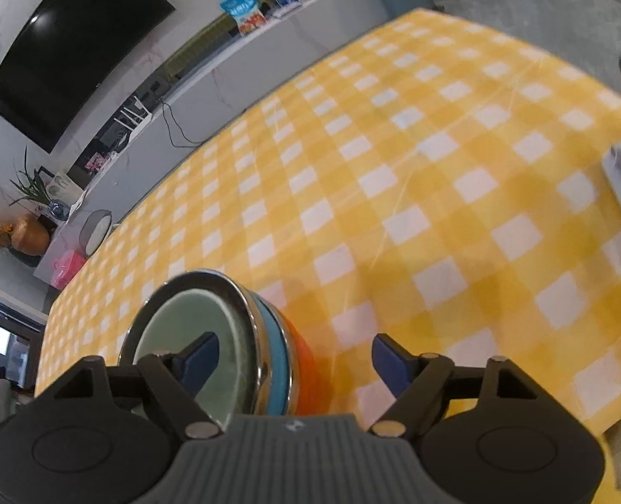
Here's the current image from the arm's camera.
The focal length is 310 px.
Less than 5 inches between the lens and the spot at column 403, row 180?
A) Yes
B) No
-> B
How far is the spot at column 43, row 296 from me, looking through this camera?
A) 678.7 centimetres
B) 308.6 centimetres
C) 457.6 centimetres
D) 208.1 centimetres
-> D
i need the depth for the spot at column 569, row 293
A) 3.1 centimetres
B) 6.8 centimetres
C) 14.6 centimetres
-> C
